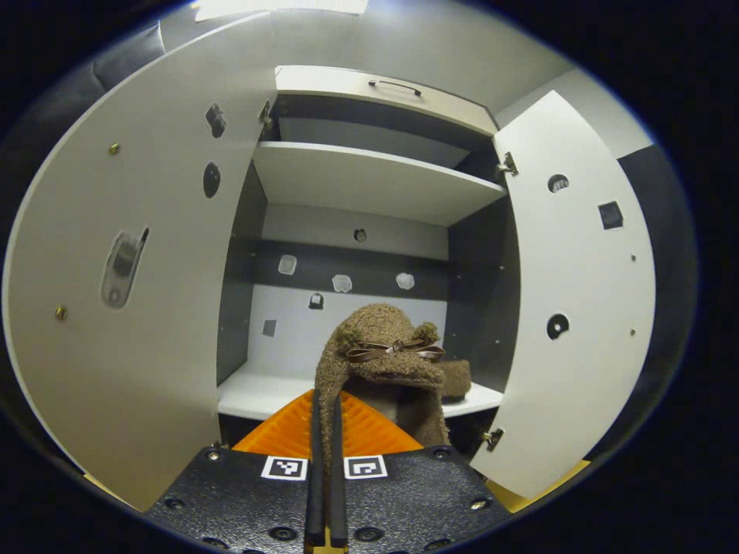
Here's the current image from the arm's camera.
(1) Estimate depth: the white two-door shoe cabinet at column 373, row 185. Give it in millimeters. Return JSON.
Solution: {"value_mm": 445}
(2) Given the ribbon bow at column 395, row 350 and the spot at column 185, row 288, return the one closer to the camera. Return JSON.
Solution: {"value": "ribbon bow at column 395, row 350"}
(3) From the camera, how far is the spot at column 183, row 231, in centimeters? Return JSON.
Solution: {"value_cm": 14.8}
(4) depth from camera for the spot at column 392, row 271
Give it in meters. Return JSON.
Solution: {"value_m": 0.585}
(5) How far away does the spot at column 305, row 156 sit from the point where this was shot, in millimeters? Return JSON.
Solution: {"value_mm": 347}
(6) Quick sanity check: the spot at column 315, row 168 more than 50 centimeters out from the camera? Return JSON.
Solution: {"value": false}
